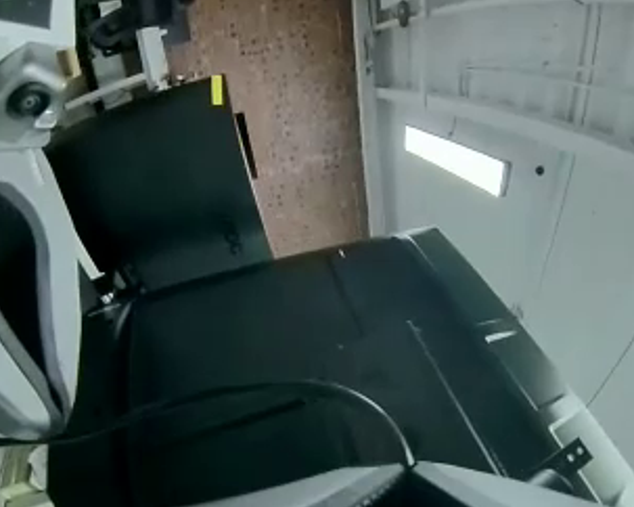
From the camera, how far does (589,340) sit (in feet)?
4.280

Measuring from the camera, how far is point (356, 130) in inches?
135.35

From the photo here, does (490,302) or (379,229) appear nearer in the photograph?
(490,302)

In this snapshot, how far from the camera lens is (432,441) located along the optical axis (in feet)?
0.716

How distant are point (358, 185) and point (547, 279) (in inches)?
99.11

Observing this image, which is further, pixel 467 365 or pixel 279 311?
pixel 279 311

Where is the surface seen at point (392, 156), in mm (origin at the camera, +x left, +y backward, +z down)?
(-797, -3452, -1106)

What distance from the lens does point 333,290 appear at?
1.580ft

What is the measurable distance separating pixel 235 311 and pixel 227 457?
0.213 meters

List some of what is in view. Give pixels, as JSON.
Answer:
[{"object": "thin black cable", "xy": [222, 390]}]

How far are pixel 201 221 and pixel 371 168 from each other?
10.246 ft

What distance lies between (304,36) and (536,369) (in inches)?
133.95

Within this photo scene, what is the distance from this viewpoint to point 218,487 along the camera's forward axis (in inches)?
10.59

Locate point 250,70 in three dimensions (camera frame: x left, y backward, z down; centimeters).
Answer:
(68.4, -292.8, -170.5)

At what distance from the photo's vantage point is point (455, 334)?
1.312 feet

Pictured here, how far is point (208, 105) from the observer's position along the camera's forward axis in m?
0.563

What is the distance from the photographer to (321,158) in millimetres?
3489
